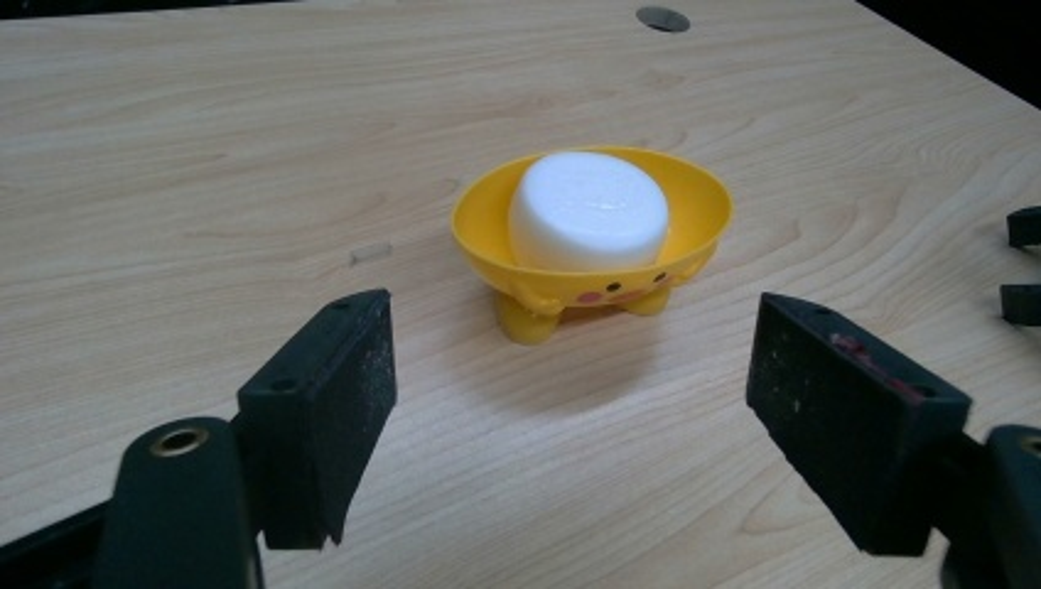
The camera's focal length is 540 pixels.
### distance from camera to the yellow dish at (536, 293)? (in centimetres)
20.8 centimetres

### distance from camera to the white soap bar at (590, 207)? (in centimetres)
21.2 centimetres

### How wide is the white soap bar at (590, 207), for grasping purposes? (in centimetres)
6.2 centimetres

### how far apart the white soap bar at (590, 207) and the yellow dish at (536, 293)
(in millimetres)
41 millimetres

